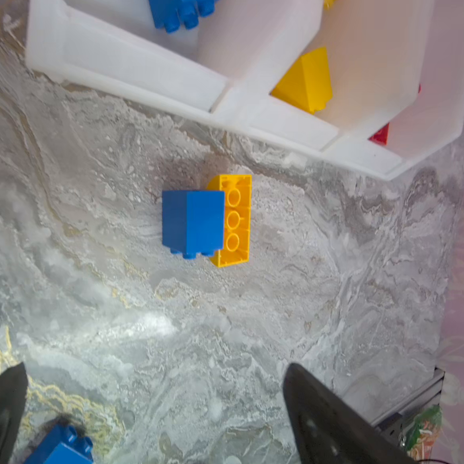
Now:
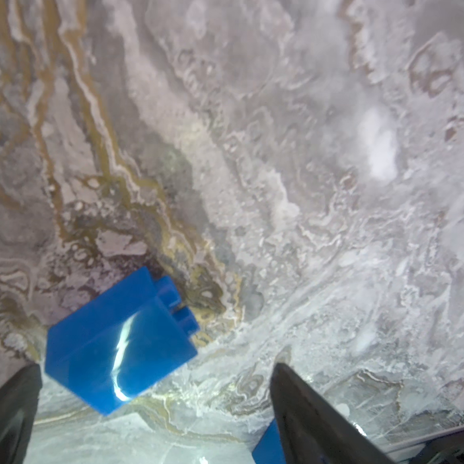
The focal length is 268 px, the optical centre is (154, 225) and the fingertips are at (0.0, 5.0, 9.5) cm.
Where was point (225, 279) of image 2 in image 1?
[105, 411]
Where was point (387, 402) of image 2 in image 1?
[266, 442]
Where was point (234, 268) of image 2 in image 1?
[108, 404]
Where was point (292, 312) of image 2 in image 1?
[155, 412]
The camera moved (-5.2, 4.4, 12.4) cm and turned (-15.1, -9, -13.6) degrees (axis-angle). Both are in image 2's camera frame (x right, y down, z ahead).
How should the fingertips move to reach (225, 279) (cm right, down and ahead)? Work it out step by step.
Same point in image 1: (105, 411)
Lens distortion: small
Corrected for the turn = (105, 411) rotated by (15.1, 9, 13.6) degrees = (122, 309)
Shift in x = 122 - 225 = -103 px
Pixels from centre = 122 - 154 = -32 px
Depth = (focal length * move right - pixels from centre * move ahead) / shift = (268 * (-5.2) - (-32) * 12.4) / (-103) = (-1393.6 - (-396.8)) / (-103) = -996.8 / (-103) = 9.7 cm
Right of the camera ~ 2.5 cm
Down from the camera ~ 1.8 cm
From the fingertips = (right, down, depth) - fingertips = (2.5, 1.8, 9.7) - (0.0, 5.0, 9.5) = (2.5, -3.2, 0.2) cm
Between the fingers? no
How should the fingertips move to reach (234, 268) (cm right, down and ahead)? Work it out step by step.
Same point in image 1: (108, 404)
Lens distortion: small
Corrected for the turn = (108, 404) rotated by (15.1, 9, 13.6) degrees = (126, 305)
Shift in x = 126 - 234 = -108 px
Pixels from centre = 126 - 154 = -28 px
Depth = (focal length * move right - pixels from centre * move ahead) / shift = (268 * (-5.2) - (-28) * 12.4) / (-108) = (-1393.6 - (-347.2)) / (-108) = -1046.4 / (-108) = 9.7 cm
Right of the camera = (x - centre x) * depth / focal length = (234 - 154) * 9.7 / 268 = 2.9 cm
Down from the camera = (y - centre y) * depth / focal length = (268 - 225) * 9.7 / 268 = 1.6 cm
From the fingertips = (right, down, depth) - fingertips = (2.9, 1.6, 9.7) - (0.0, 5.0, 9.5) = (2.9, -3.4, 0.2) cm
Between the fingers? no
